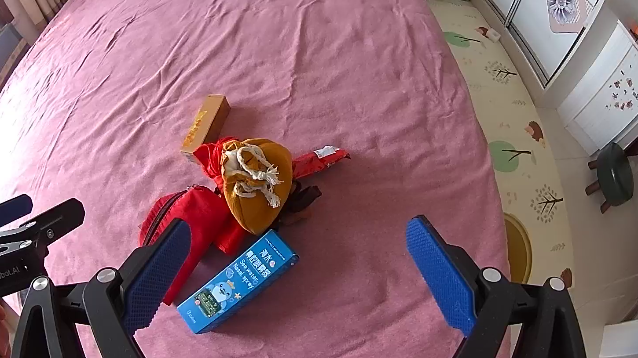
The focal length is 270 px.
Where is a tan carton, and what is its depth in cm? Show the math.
Location: (207, 123)
Edge pixels: (193, 120), (220, 133)
Size in the image = sqrt((220 - 193)**2 + (133 - 120)**2) = 30 px
Real size ~ 5.2 cm
Depth = focal length * real size / size in the image = 270 * 5.2 / 30 = 46.8 cm
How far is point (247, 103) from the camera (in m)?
0.493
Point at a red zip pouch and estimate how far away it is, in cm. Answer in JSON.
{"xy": [203, 208], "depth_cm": 32.3}
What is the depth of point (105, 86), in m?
0.572
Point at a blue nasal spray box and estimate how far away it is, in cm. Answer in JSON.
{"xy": [241, 282], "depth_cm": 29.6}
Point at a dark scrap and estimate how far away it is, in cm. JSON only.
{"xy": [305, 200], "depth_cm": 32.7}
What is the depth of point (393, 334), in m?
0.277
